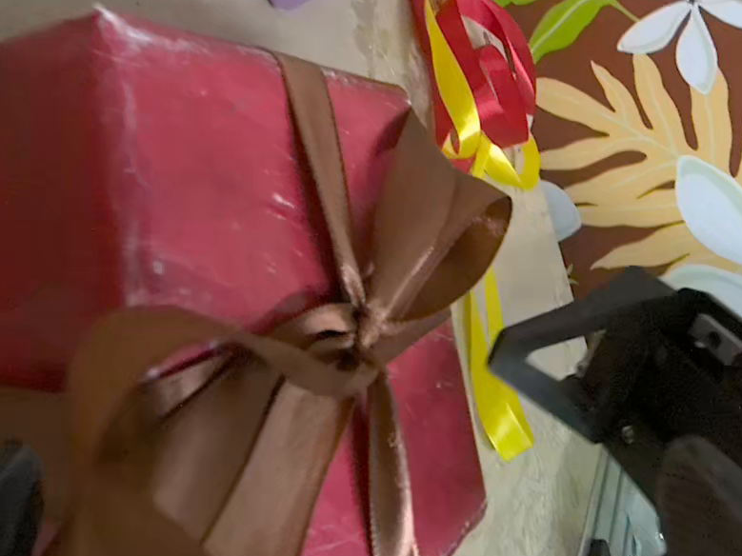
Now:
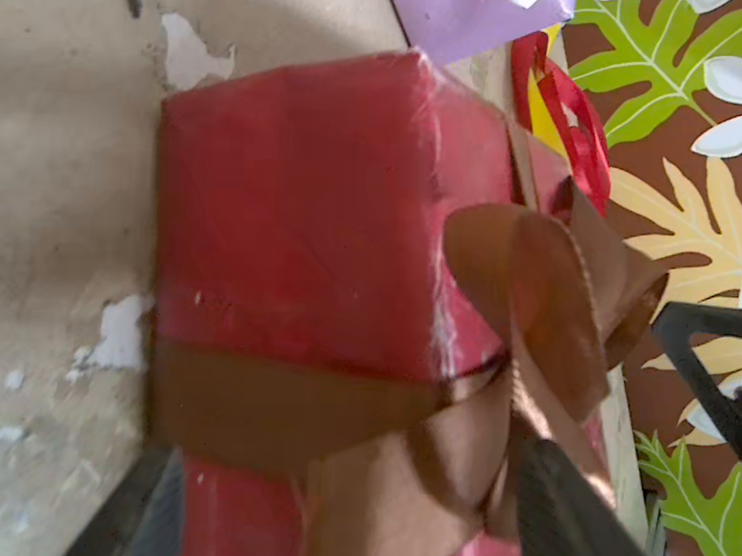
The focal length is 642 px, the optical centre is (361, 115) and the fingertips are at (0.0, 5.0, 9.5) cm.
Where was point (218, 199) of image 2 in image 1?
out of view
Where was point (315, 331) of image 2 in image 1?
[32, 346]
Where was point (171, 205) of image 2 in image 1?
out of view
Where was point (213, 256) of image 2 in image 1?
out of view
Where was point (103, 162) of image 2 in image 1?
out of view
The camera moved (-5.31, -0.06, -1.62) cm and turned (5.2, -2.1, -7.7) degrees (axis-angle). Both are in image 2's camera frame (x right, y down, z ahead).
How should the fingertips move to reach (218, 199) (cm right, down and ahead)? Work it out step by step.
In image 1: out of view, so can't triangulate
Estimated depth: about 15.1 cm
Right of the camera = (x - centre x) * depth / focal length = (218 - 361) * 15.1 / 642 = -3.4 cm
Down from the camera = (y - centre y) * depth / focal length = (199 - 115) * 15.1 / 642 = 2.0 cm
Offset = (right, down, depth) - fingertips = (-3.4, 2.0, 15.1) - (0.0, 5.0, 9.5) = (-3.4, -3.0, 5.6) cm
If I closed now, would that point be between the fingertips? no
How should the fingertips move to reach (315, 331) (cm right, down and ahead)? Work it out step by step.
In image 1: (32, 346)
Lens distortion: small
Without the rotation = (32, 346) rotated by (-5.2, 2.1, 7.7) degrees = (18, 363)
Parallax in x = 18 - 315 = -297 px
Pixels from centre = 18 - 361 = -343 px
Depth = (focal length * move right - pixels from centre * move ahead) / parallax = (642 * (-5.31) - (-343) * (-1.62)) / (-297) = (-3409.02 - 555.66) / (-297) = -3964.68 / (-297) = 13.3 cm
Right of the camera: about -0.9 cm
Down from the camera: about 4.2 cm
Offset = (right, down, depth) - fingertips = (-0.9, 4.2, 13.3) - (0.0, 5.0, 9.5) = (-0.9, -0.8, 3.8) cm
If I closed now, would that point be between the fingertips? no
